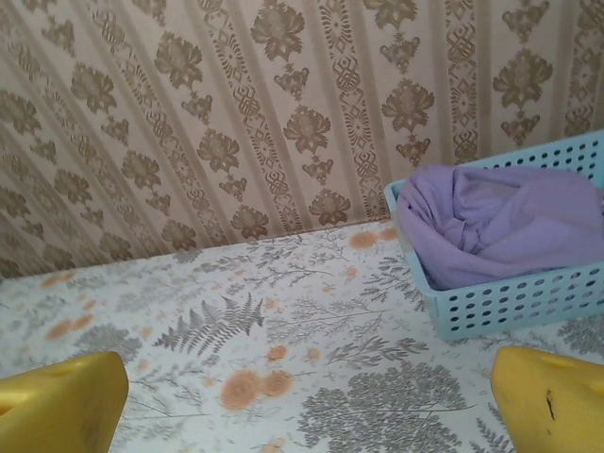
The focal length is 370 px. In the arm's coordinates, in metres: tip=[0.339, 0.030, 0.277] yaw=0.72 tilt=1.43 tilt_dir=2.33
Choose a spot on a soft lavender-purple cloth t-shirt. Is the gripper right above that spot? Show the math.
Soft lavender-purple cloth t-shirt: at (478, 226)
Where the gripper would land: below the image
Gap right in the image ~ 0.144 m
Gap up in the image ~ 0.269 m
Image right, in the arm's axes = (cos(yaw), sin(yaw)) = (cos(0.72), sin(0.72)) = (0.752, 0.659)
Image up, in the arm's axes = (-sin(yaw), cos(yaw)) = (-0.659, 0.752)
Move = gap right * image right + gap up * image up = 0.144 * (0.752, 0.659) + 0.269 * (-0.659, 0.752) = (-0.069, 0.297) m
New position = tip + move = (0.339, 0.030) + (-0.069, 0.297) = (0.270, 0.327) m
Length of the move = sqrt((-0.069)**2 + 0.297**2) = 0.305 m
Lined up (within 0.02 m)? 0.305 >= 0.02, so no
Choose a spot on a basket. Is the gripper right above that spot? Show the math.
Basket: at (545, 297)
Where the gripper would land: below the image
Gap right in the image ~ 0.169 m
Gap up in the image ~ 0.182 m
Image right, in the arm's axes = (cos(yaw), sin(yaw)) = (cos(0.72), sin(0.72)) = (0.752, 0.659)
Image up, in the arm's axes = (-sin(yaw), cos(yaw)) = (-0.659, 0.752)
Move = gap right * image right + gap up * image up = 0.169 * (0.752, 0.659) + 0.182 * (-0.659, 0.752) = (0.007, 0.248) m
New position = tip + move = (0.339, 0.030) + (0.007, 0.248) = (0.346, 0.278) m
Length of the move = sqrt(0.007**2 + 0.248**2) = 0.248 m
Lined up (within 0.02 m)? 0.248 >= 0.02, so no
